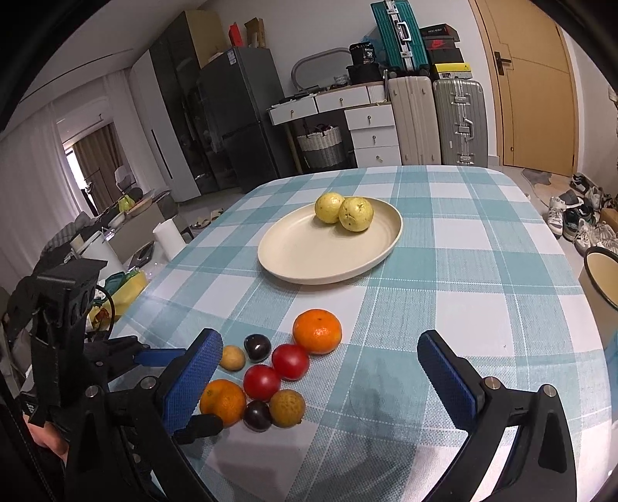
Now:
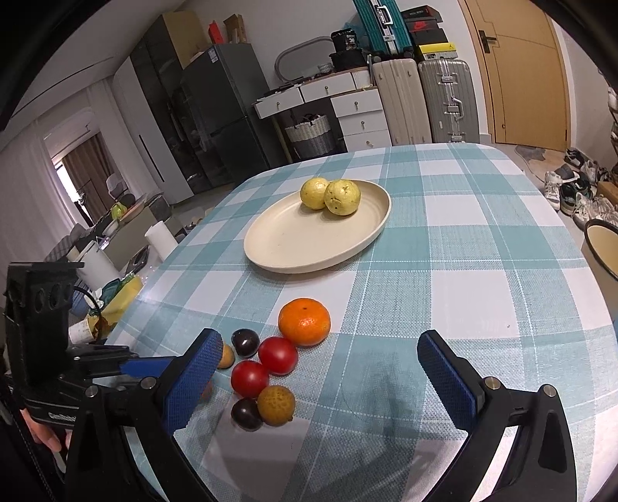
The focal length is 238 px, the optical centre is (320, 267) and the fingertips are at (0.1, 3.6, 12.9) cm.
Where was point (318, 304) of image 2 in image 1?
[331, 316]
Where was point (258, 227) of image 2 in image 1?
[271, 236]
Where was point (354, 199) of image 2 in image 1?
[367, 216]
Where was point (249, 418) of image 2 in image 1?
[260, 420]
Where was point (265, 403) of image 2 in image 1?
[277, 406]
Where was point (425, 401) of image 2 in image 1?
[426, 410]
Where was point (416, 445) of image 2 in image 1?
[417, 449]
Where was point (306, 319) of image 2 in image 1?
[320, 329]
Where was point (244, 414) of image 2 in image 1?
[256, 415]
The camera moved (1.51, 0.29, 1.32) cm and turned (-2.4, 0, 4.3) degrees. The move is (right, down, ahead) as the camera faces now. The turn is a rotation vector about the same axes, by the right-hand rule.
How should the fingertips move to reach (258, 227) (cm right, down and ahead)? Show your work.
Same point in image 1: (271, 236)
Lens distortion: too large to triangulate
Depth ≈ 35.6 cm
Right of the camera ≈ -9.6 cm
Down from the camera ≈ -6.1 cm
From the fingertips = (right, down, depth) - fingertips = (-9.6, -6.1, 35.6) - (0.1, 3.6, 12.9) = (-9.7, -9.7, 22.7) cm
If I closed now, would that point be between the fingertips? no
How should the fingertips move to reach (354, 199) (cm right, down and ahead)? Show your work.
Same point in image 1: (367, 216)
Lens distortion: small
Without the rotation = (367, 216) rotated by (2.4, 0, -4.3) degrees = (363, 202)
Disparity in x = 363 - 354 = 9 px, too small to triangulate
Depth ≈ 30.8 cm
Right of the camera ≈ 4.6 cm
Down from the camera ≈ -9.2 cm
From the fingertips = (right, down, depth) - fingertips = (4.6, -9.2, 30.8) - (0.1, 3.6, 12.9) = (4.5, -12.8, 17.9) cm
If I closed now, would that point be between the fingertips? no
